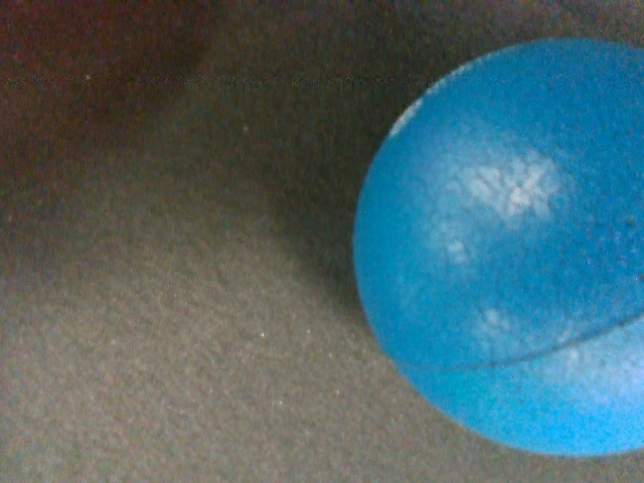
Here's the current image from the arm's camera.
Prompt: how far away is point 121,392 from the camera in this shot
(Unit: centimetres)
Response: 13.2

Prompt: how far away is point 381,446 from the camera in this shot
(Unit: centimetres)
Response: 13.0

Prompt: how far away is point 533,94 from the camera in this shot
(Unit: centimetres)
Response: 7.5

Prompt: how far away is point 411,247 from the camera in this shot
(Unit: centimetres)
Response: 8.0

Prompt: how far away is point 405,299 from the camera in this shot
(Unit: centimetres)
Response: 8.2

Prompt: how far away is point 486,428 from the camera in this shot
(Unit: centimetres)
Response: 8.4

